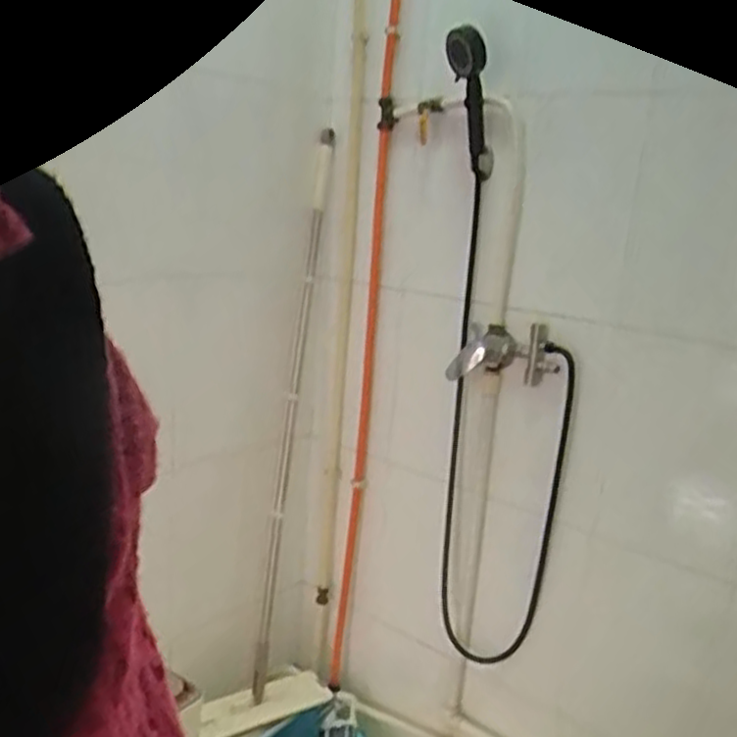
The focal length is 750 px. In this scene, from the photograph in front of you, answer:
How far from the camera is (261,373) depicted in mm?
1662

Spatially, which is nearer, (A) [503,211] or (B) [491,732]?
(A) [503,211]

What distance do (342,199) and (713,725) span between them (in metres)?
1.212

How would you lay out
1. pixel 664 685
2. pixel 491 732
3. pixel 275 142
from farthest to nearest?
1. pixel 275 142
2. pixel 491 732
3. pixel 664 685

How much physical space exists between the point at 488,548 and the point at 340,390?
456 mm

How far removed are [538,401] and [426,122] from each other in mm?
561

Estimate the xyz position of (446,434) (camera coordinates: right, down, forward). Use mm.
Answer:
(155, 132, 1495)

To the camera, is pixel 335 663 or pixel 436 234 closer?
pixel 436 234

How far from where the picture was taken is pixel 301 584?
1.792 m

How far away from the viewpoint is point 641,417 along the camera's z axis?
132.3 cm

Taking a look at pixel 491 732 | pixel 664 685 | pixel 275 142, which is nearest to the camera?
pixel 664 685

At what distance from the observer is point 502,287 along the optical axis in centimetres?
138.0

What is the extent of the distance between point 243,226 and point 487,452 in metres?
0.780

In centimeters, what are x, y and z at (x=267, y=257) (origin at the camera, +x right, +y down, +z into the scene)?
(-22.7, -24.9, 168.1)

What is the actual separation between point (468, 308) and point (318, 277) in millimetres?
341

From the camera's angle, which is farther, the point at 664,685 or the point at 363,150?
the point at 363,150

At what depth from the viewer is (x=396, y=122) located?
1467 mm

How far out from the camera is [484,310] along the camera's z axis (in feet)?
4.591

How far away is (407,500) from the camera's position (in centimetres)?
157.4

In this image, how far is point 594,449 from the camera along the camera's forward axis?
1362 millimetres

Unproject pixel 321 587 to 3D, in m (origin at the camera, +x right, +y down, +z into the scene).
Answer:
(-0.109, 0.513, 1.760)

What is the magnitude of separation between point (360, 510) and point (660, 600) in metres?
0.637

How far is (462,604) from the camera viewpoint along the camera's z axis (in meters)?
1.515
